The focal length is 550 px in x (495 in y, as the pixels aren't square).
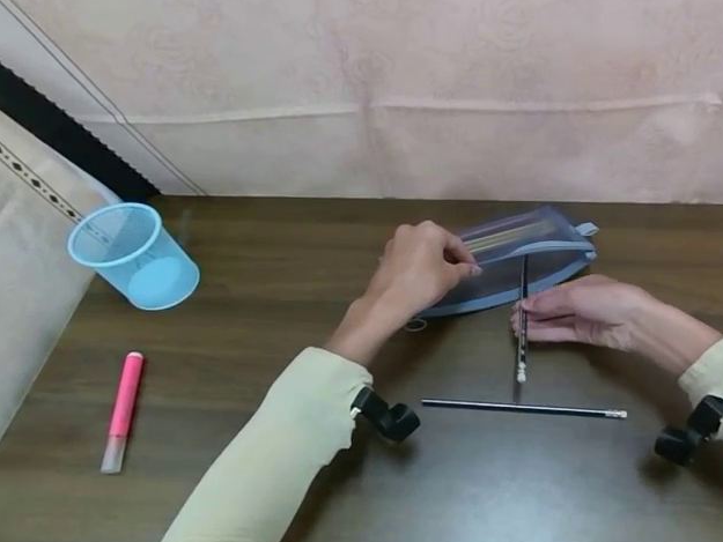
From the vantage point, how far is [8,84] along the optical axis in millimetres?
590

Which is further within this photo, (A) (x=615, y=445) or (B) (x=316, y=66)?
(B) (x=316, y=66)

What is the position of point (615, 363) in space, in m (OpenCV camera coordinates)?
(0.245, 0.099, 0.498)

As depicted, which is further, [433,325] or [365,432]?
[433,325]

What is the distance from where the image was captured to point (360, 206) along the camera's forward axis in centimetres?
72.2

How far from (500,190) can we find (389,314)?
11.71 inches

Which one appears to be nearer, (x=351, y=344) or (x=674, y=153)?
(x=351, y=344)

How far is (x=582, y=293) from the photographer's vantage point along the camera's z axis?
45.3 centimetres

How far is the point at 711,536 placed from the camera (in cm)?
38.9

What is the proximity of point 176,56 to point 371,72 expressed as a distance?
0.557 ft

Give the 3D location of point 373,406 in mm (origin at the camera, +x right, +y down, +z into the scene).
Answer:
(10, 115, 417)

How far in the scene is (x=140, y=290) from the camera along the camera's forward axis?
668 millimetres

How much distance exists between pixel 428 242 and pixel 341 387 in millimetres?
157

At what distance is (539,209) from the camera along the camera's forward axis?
624 millimetres

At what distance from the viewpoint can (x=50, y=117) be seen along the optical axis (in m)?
0.637

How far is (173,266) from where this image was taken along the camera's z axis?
0.670m

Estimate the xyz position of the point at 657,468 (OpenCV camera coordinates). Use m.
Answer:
(0.253, 0.188, 0.431)

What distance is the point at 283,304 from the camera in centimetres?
63.9

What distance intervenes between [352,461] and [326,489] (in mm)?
33

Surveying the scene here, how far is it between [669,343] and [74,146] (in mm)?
653

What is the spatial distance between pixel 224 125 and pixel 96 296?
0.275m

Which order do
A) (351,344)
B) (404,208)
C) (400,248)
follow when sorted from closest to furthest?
(351,344), (400,248), (404,208)

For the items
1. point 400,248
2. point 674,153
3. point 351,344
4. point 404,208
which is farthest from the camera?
point 404,208
